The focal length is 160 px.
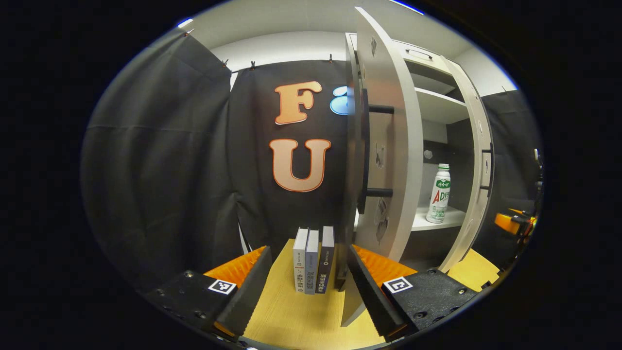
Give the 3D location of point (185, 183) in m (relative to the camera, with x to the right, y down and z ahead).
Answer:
(-0.528, 0.032, 0.505)

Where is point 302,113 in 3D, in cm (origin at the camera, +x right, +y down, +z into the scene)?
(-3.9, -39.1, 78.1)

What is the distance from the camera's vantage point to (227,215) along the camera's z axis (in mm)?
773

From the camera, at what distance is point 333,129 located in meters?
0.77

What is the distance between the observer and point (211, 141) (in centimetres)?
66.9

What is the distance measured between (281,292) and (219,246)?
48.1 cm

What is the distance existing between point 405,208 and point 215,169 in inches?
32.89

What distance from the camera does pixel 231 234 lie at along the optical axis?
79.3 cm

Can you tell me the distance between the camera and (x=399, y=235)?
0.11m

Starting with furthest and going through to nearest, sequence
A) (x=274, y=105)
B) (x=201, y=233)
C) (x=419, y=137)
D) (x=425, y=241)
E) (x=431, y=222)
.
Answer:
(x=274, y=105), (x=201, y=233), (x=425, y=241), (x=431, y=222), (x=419, y=137)

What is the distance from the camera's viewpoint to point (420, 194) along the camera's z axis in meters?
0.58

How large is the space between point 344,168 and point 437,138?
0.52 meters

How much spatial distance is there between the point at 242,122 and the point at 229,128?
0.295 ft

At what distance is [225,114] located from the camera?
769 mm

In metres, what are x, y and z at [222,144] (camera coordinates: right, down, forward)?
(-0.499, -0.216, 0.770)

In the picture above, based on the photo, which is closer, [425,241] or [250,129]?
[425,241]

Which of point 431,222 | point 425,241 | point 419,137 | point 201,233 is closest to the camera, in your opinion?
point 419,137

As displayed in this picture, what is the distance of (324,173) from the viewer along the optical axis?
2.601 feet

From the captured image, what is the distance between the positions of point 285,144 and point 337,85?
51.1cm

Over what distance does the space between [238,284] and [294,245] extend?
1.209 feet

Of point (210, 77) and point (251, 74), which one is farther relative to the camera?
point (251, 74)

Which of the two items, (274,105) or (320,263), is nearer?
(320,263)

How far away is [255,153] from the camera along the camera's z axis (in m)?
0.85
